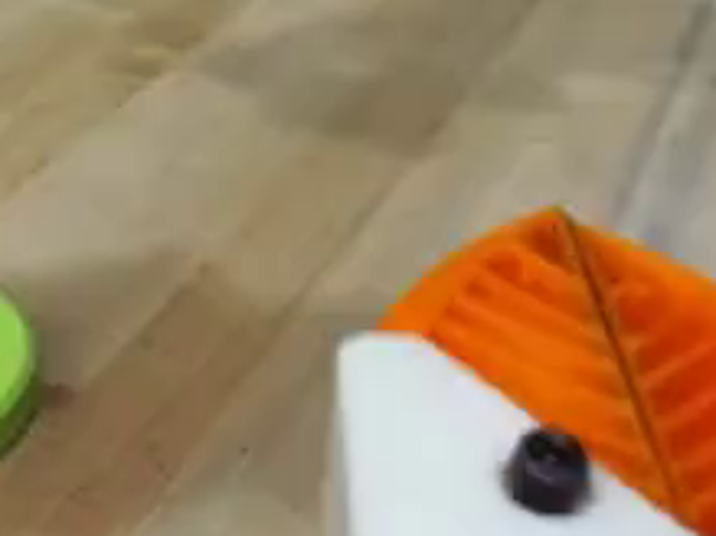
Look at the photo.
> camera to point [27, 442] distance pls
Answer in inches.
approx. 14.9 inches
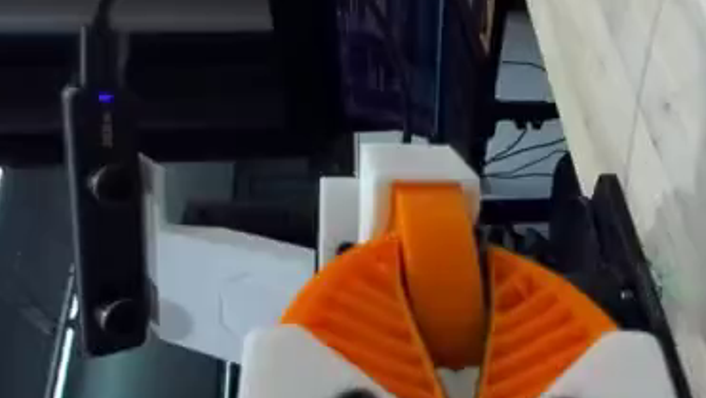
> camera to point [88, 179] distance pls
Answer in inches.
approx. 12.2 inches
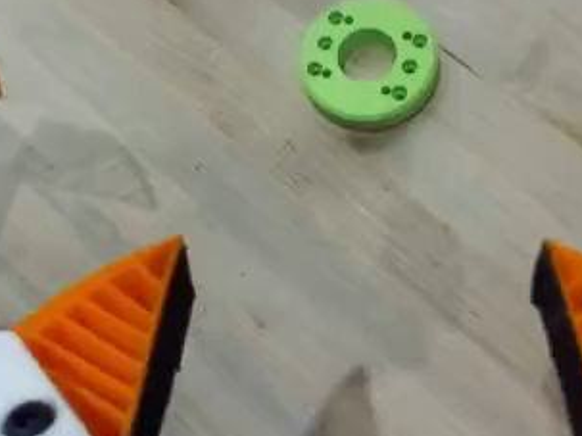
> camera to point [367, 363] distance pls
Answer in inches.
approx. 16.1 inches
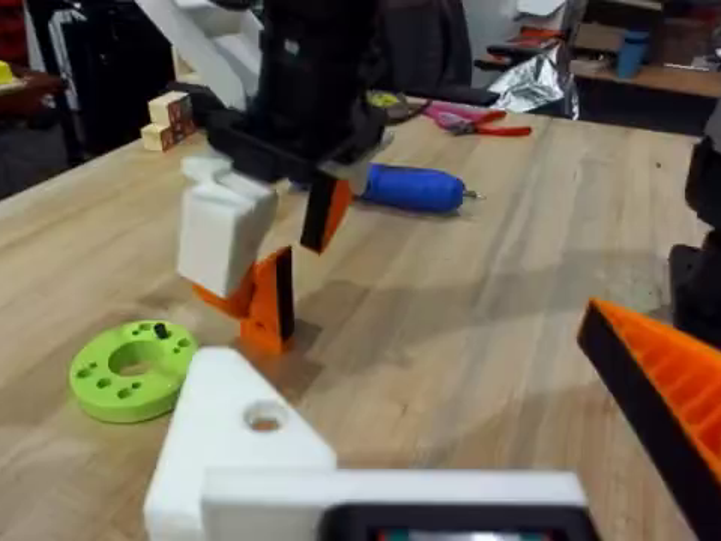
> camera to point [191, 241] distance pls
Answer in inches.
approx. 11.0 inches
